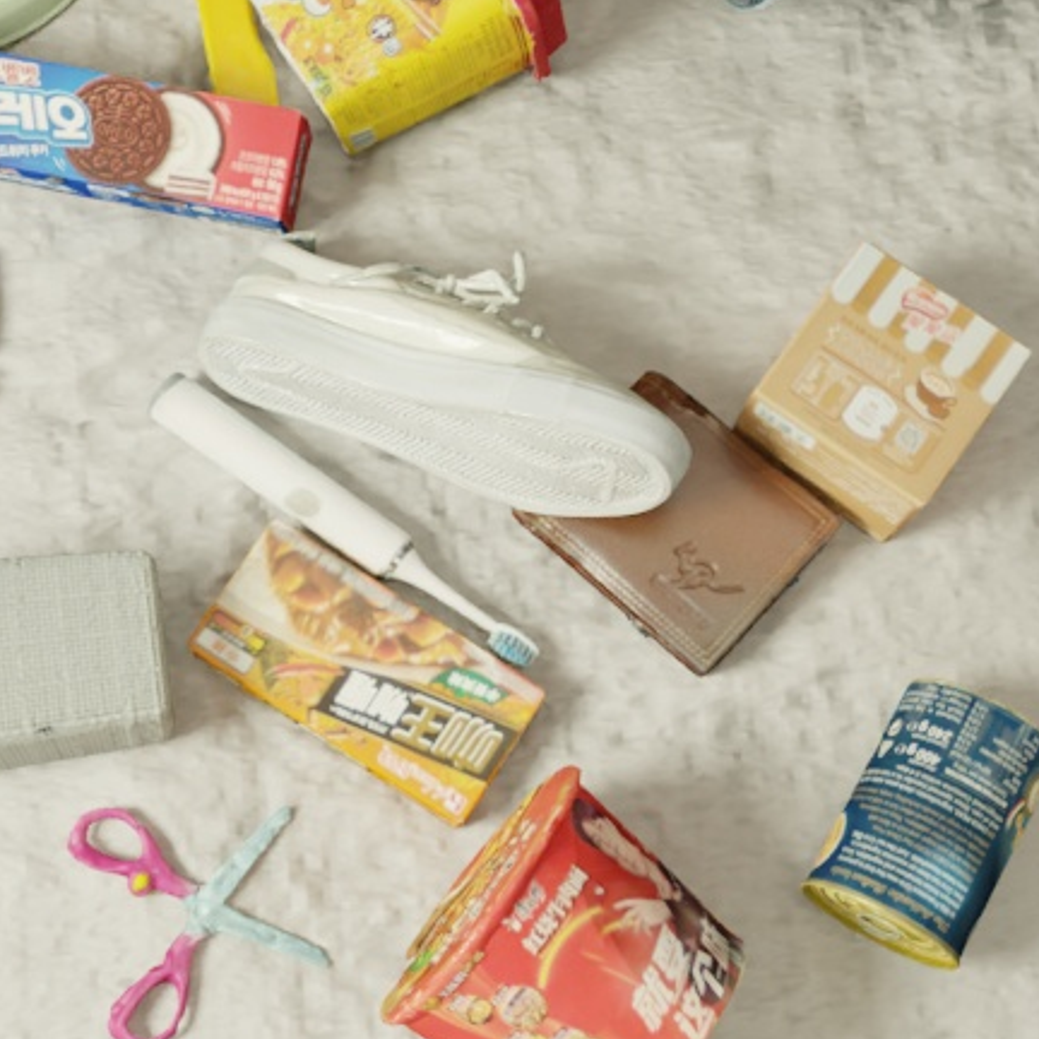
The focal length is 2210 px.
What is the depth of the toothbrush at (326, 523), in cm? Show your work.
Opposite edges: (161, 392), (533, 660)
Physical size across the line of sight: about 21.8 cm
Size in pixels = sqrt((533 - 161)^2 + (660 - 392)^2) = 458 px
Distance from the camera = focal length * physical size / size in pixels = 2210 * 21.8 / 458 = 105.2 cm
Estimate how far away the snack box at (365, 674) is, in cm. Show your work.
Opposite edges: (227, 579), (504, 762)
Physical size across the line of sight: about 15.5 cm
Size in pixels = sqrt((504 - 227)^2 + (762 - 579)^2) = 332 px
Distance from the camera = focal length * physical size / size in pixels = 2210 * 15.5 / 332 = 103.2 cm
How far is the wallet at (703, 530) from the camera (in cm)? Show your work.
Opposite edges: (632, 384), (818, 552)
Physical size across the line of sight: about 11.9 cm
Size in pixels = sqrt((818 - 632)^2 + (552 - 384)^2) = 251 px
Distance from the camera = focal length * physical size / size in pixels = 2210 * 11.9 / 251 = 104.8 cm
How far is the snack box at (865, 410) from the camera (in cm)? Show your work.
Opposite edges: (953, 296), (815, 491)
Physical size across the line of sight: about 11.2 cm
Size in pixels = sqrt((953 - 815)^2 + (491 - 296)^2) = 239 px
Distance from the camera = focal length * physical size / size in pixels = 2210 * 11.2 / 239 = 103.6 cm
